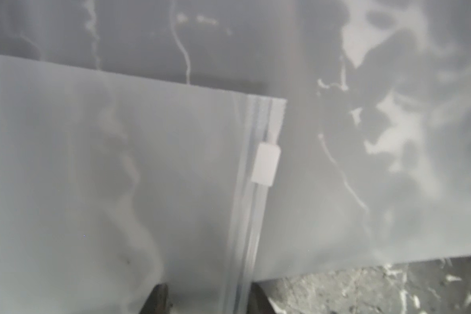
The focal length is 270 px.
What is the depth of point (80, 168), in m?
0.089
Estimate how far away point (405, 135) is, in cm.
8.8
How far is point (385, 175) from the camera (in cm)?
8.9
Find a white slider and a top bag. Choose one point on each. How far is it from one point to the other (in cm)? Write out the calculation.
White slider: pixel (266, 164), depth ~ 8.9 cm
Top bag: pixel (41, 183), depth ~ 9.0 cm
Difference in the image plane ~ 7.5 cm
Depth difference = 9.0 - 8.9 = 0.1 cm
Straight-line distance = sqrt(difference in the image plane**2 + depth difference**2) = sqrt(7.5**2 + 0.1**2) = 7.5 cm
